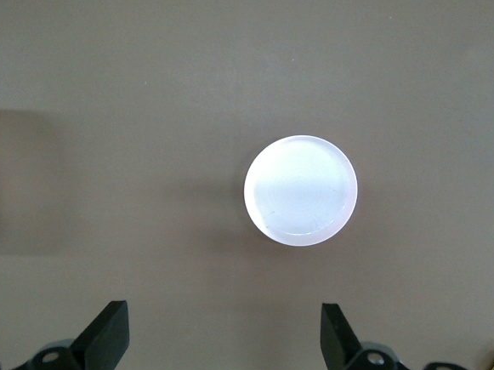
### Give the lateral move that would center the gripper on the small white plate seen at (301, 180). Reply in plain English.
Measured left/right from the fingertips, the small white plate seen at (301, 180) sits 10.1 centimeters right.

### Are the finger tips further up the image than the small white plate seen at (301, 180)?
No.

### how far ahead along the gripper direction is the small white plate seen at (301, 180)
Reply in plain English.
Along the gripper's pointing direction, the small white plate seen at (301, 180) lies ahead of the fingertips by 39.4 centimeters.

